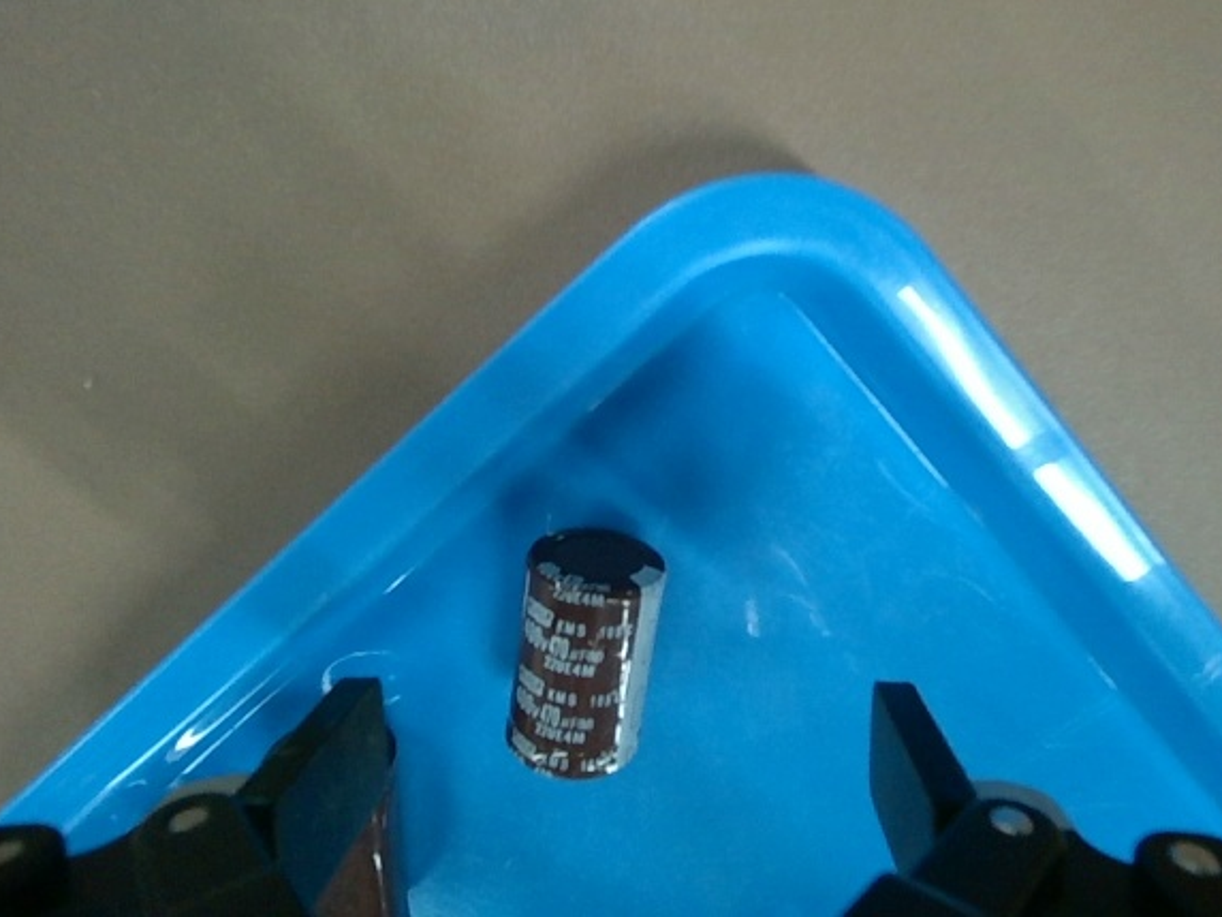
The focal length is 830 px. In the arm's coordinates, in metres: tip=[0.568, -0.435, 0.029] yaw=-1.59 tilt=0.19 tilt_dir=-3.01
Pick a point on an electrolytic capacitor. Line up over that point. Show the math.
Electrolytic capacitor: at (582, 653)
Where the gripper would land: (628, 705)
Offset right in the picture: about -0.008 m
Offset up in the picture: about 0.013 m
Picture right, in the arm's axes = (cos(yaw), sin(yaw)) = (cos(-1.59), sin(-1.59)) = (-0.019, -1.000)
Picture up, in the arm's axes = (-sin(yaw), cos(yaw)) = (1.000, -0.019)
Move = offset right * picture right + offset up * picture up = -0.008 * (-0.019, -1.000) + 0.013 * (1.000, -0.019) = (0.013, 0.008) m
New position = tip + move = (0.568, -0.435) + (0.013, 0.008) = (0.581, -0.427) m
Length of the move = sqrt(0.013^2 + 0.008^2) = 0.015 m
Lined up already (within 0.02 m)? 0.015 < 0.02, so yes
